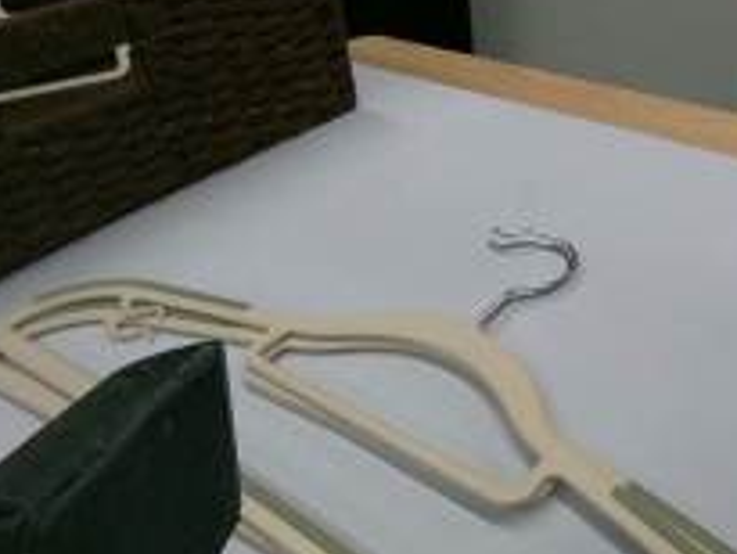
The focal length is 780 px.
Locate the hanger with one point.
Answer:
(472, 372)

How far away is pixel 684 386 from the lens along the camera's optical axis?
0.298 meters

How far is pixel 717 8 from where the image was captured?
1.409 meters

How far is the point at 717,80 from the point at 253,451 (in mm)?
1448

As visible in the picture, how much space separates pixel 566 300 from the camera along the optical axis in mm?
360

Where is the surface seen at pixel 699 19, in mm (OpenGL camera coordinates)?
(635, 499, -1445)

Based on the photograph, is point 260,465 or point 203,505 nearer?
point 203,505

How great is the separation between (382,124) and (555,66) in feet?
4.252

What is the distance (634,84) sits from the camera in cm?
161.2

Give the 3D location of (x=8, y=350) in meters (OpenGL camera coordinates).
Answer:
(-0.168, -0.036, -0.407)

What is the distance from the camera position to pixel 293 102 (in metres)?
0.550

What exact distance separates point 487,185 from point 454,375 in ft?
0.544

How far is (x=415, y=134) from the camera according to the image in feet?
1.752

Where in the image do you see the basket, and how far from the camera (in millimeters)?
(23,163), 453 millimeters

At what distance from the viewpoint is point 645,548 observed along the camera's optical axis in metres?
0.241

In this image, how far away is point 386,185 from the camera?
48.4 centimetres

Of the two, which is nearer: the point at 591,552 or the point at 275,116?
the point at 591,552

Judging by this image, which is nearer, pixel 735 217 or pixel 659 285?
pixel 659 285

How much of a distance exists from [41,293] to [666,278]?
0.326 meters
